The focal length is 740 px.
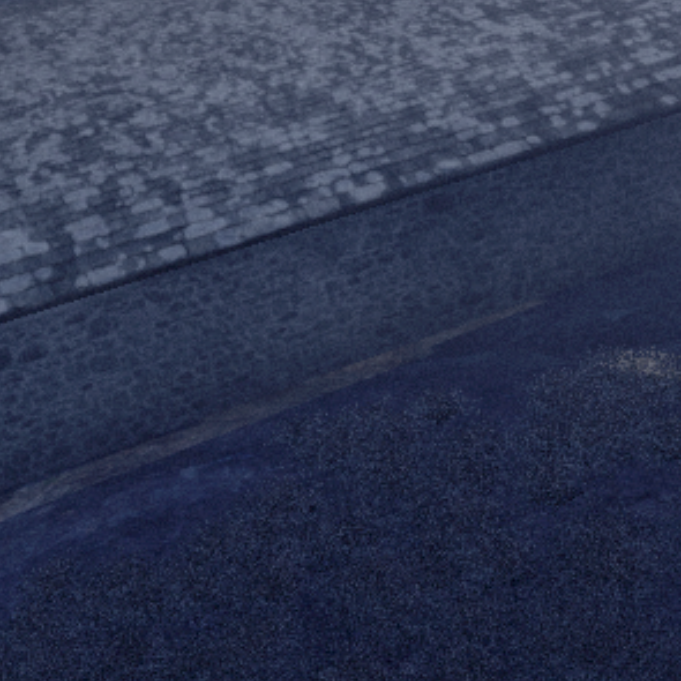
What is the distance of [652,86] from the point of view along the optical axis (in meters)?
16.4

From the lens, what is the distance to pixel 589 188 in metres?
15.8

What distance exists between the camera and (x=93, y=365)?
12.0 m

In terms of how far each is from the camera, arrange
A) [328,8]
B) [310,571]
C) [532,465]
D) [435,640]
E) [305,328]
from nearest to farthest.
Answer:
[435,640], [310,571], [532,465], [305,328], [328,8]

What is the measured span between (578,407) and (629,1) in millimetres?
12270

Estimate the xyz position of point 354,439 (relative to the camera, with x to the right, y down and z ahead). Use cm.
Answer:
(12, 136, 1023)

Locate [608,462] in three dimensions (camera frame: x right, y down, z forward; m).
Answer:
(2.96, 1.41, 9.07)

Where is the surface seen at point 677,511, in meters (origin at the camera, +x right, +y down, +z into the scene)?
(3.26, 1.72, 8.02)

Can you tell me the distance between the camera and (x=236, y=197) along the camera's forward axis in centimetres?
1309

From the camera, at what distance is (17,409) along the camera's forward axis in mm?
11511

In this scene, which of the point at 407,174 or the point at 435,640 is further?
the point at 407,174

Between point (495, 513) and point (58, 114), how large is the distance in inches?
424

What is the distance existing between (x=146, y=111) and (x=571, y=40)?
922 cm

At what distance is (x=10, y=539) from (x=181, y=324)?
4519mm

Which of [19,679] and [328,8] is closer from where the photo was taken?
[19,679]

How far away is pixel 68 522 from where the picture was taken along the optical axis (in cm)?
1008

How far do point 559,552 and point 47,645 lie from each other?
5.02 m

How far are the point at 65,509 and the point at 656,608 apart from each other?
25.4 ft

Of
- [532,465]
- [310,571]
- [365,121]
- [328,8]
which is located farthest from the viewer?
[328,8]

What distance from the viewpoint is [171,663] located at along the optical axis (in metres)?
6.49

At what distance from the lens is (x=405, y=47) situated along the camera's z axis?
52.9 feet

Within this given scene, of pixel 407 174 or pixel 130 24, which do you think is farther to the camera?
pixel 130 24

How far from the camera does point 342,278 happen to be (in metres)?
13.7
